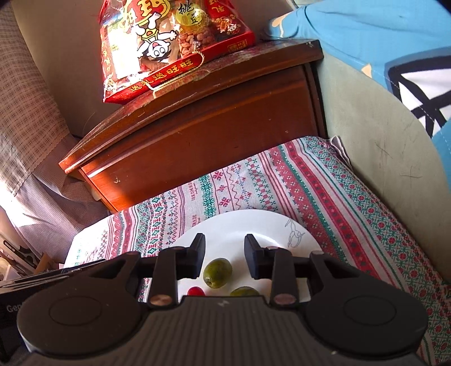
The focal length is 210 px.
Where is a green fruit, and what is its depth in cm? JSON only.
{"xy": [218, 273], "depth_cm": 19.4}
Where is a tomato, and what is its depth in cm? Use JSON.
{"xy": [196, 290], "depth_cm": 19.9}
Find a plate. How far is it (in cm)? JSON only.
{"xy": [254, 222], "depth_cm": 24.2}
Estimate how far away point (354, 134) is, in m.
0.230
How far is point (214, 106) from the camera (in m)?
0.282
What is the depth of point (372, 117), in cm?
17.1
